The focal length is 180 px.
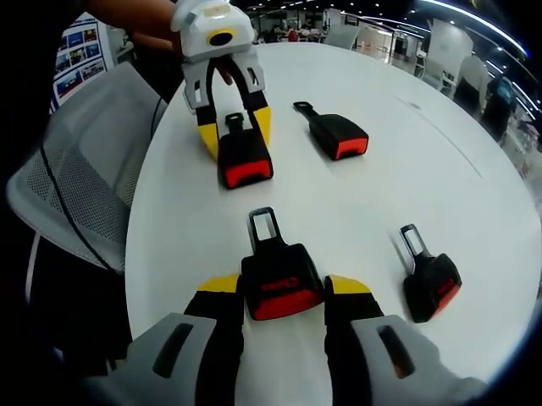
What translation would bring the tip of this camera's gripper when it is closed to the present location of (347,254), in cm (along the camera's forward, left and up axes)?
(1.0, -5.5, 1.6)

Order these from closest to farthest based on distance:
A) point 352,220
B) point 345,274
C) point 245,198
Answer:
point 345,274
point 352,220
point 245,198

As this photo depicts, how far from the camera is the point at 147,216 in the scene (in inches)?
6.64

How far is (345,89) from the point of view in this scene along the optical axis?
0.360 metres

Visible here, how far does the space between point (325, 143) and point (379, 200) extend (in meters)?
0.090

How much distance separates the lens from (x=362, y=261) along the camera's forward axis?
13.0cm

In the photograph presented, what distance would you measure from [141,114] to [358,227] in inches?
19.24

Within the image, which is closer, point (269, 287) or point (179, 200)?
point (269, 287)

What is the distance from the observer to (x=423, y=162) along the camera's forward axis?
0.648ft

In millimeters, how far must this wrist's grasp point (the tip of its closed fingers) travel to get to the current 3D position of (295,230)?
46

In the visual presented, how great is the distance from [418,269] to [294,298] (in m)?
0.102

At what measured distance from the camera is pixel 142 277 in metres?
0.126

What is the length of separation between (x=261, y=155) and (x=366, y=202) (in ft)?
0.376

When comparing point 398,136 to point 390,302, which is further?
point 398,136

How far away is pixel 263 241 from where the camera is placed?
141mm

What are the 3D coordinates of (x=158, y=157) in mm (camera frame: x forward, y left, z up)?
(234, 187, 66)

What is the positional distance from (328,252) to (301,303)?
0.174 ft

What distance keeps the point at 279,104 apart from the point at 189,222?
10.30 inches

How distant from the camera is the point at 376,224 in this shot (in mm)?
149

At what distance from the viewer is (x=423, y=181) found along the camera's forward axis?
177 mm

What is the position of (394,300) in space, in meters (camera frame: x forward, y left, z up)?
(0.105, -0.096, -0.083)

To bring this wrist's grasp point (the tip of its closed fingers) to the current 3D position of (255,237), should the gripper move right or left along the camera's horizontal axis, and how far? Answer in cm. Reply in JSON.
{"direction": "left", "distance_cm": 2.2}

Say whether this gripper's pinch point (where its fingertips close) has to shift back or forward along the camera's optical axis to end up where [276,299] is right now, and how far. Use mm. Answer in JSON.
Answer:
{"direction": "back", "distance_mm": 29}

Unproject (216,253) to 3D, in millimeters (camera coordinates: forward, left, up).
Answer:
(142, 52, -46)

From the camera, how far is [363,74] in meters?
0.476

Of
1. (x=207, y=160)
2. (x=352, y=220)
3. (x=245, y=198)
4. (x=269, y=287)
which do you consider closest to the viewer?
(x=269, y=287)

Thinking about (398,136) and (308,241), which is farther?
(398,136)
